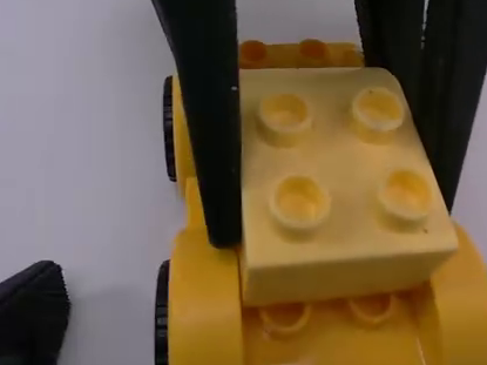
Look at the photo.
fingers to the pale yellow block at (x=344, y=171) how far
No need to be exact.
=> about 3 cm
